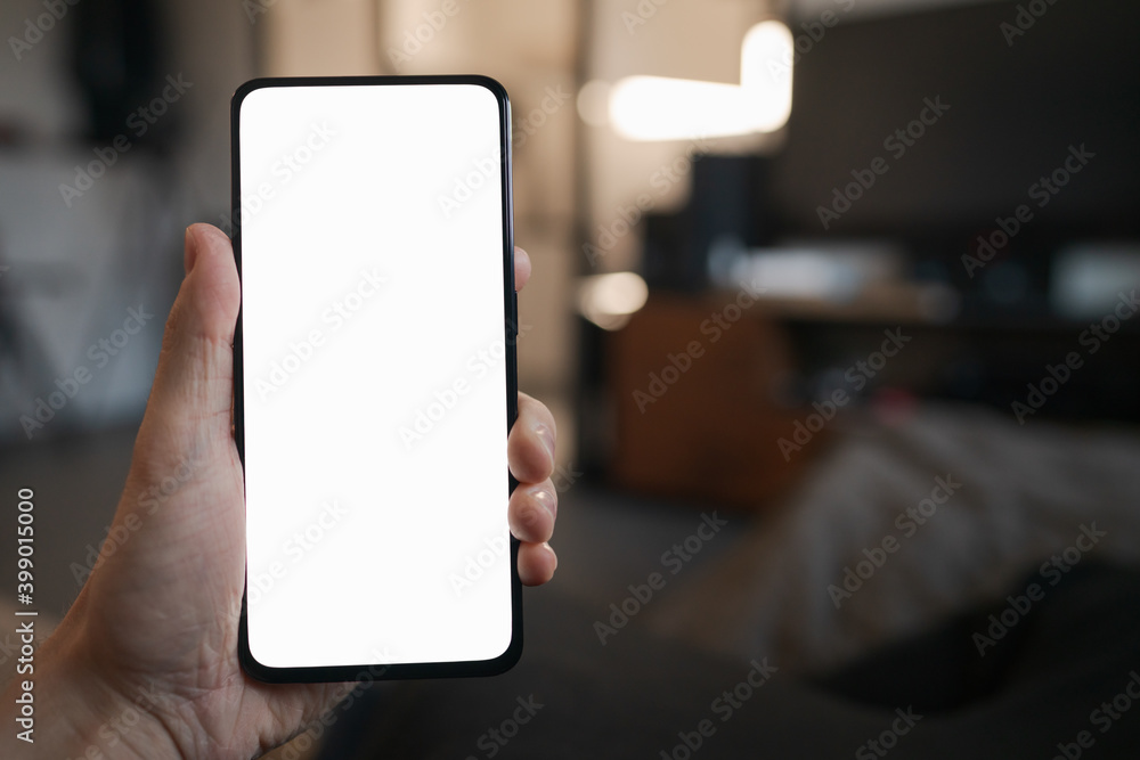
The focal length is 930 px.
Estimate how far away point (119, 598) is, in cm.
27.4
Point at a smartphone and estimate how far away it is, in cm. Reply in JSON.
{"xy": [377, 377], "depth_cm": 25.1}
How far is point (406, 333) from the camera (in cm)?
25.1
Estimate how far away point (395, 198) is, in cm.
25.4
